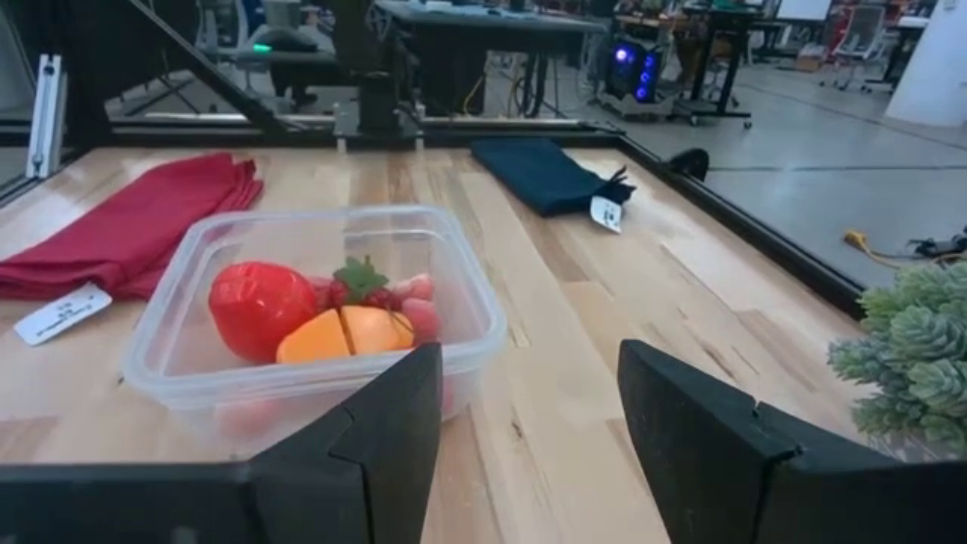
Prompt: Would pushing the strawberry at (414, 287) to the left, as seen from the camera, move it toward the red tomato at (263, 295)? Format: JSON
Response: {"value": "yes"}

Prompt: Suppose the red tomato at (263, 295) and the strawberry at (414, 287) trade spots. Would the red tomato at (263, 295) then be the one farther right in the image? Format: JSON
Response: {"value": "yes"}

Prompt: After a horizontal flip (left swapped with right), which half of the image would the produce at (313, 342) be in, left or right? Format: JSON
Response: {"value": "right"}

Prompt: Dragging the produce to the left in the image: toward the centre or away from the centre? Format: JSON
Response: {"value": "away from the centre"}

